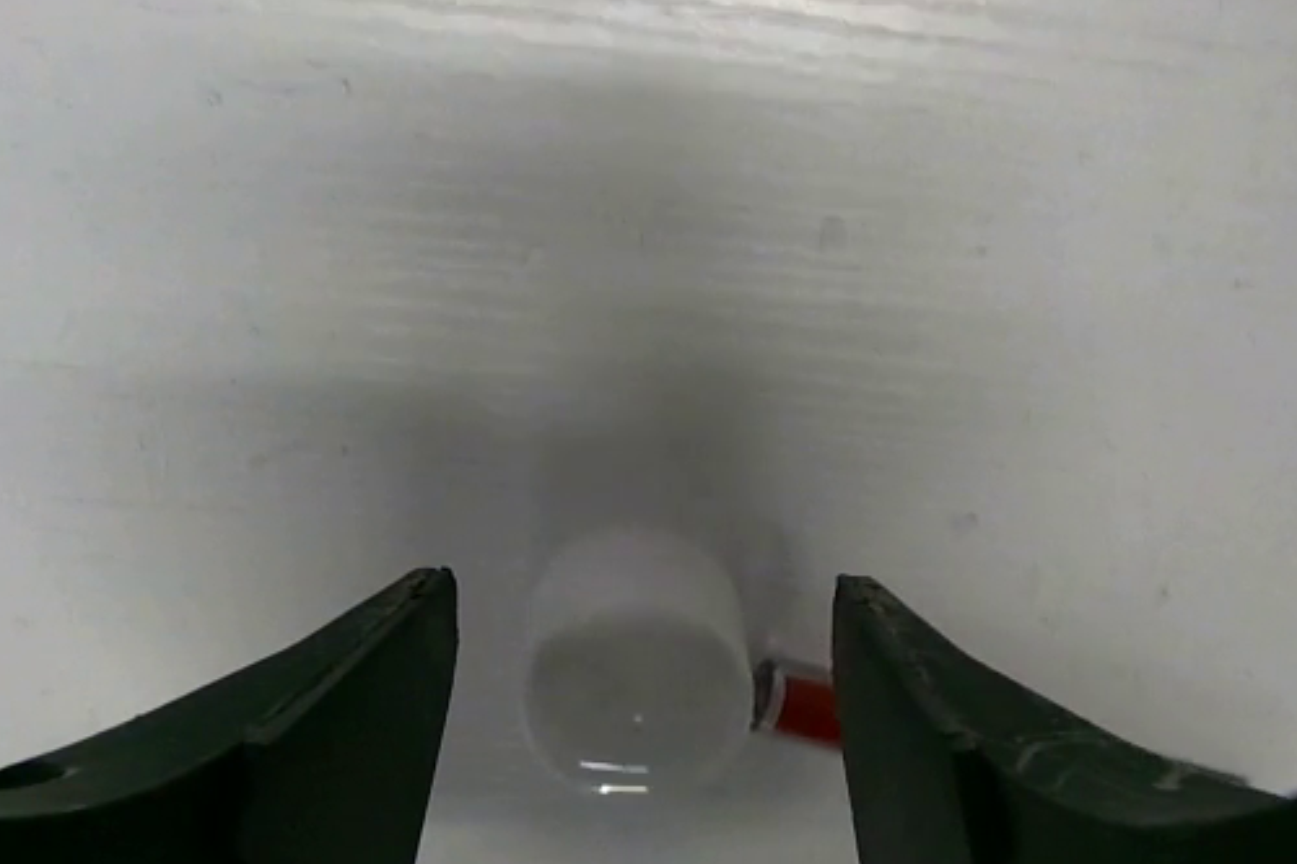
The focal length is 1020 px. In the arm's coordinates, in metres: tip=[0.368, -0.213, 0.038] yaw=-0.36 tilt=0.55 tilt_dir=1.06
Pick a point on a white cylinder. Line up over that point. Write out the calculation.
White cylinder: pixel (639, 686)
Where the gripper would land: (632, 533)
Gap right in the picture ≈ 0.001 m
Gap up in the picture ≈ -0.029 m
Picture right, in the arm's axes = (cos(yaw), sin(yaw)) = (cos(-0.36), sin(-0.36)) = (0.936, -0.352)
Picture up, in the arm's axes = (-sin(yaw), cos(yaw)) = (0.352, 0.936)
Move = gap right × picture right + gap up × picture up = 0.001 × (0.936, -0.352) + (-0.029) × (0.352, 0.936) = (-0.009, -0.027) m
New position = tip + move = (0.368, -0.213) + (-0.009, -0.027) = (0.359, -0.240) m
Length of the move = √((-0.009)² + (-0.027)²) = 0.028 m
Lined up before the move (within 0.02 m)? 0.028 ≥ 0.02, so no
